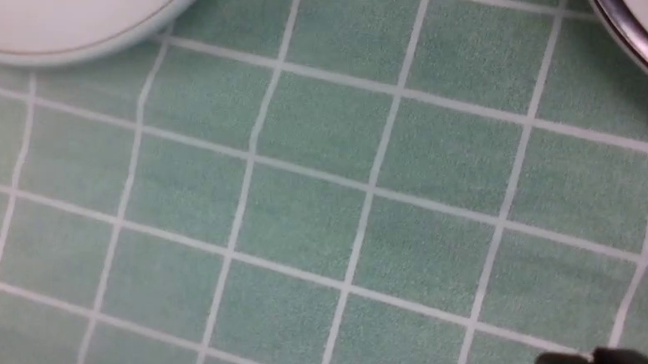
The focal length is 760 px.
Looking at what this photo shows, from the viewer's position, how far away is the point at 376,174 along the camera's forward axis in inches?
11.15

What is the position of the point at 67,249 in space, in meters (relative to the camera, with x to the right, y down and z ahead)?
(-0.104, 0.027, 0.304)

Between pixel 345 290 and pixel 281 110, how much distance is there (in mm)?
73

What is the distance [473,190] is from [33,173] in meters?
0.18

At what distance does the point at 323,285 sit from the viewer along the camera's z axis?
11.20 inches

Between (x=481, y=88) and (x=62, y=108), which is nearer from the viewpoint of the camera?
(x=481, y=88)

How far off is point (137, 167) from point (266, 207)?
5.5 centimetres

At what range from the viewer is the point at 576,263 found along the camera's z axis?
0.884ft

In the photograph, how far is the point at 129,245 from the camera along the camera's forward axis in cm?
29.9

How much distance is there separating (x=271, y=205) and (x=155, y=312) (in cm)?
6.3

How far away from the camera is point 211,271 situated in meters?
0.29

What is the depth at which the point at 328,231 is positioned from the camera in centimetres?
28.5

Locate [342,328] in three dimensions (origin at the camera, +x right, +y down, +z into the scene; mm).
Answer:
(7, 55, 282)

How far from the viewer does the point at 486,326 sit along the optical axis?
0.27 meters

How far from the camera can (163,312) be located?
0.29 metres

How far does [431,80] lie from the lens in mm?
282

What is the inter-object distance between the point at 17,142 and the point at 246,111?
97mm

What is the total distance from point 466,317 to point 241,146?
106mm

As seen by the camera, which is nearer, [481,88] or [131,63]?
[481,88]

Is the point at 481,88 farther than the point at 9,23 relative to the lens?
No

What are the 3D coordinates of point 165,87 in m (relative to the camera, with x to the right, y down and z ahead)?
(-0.063, -0.037, 0.300)
